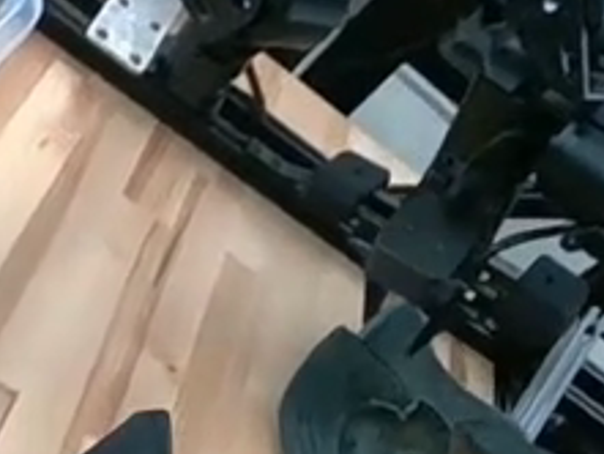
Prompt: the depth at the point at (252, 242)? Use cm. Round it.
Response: 71 cm.

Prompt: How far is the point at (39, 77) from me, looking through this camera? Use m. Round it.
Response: 0.66 m.

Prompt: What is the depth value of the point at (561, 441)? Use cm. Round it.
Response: 91 cm.

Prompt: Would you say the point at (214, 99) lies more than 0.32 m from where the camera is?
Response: Yep.

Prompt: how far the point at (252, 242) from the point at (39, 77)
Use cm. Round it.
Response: 21 cm.

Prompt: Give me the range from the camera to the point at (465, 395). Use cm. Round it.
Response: 67 cm.

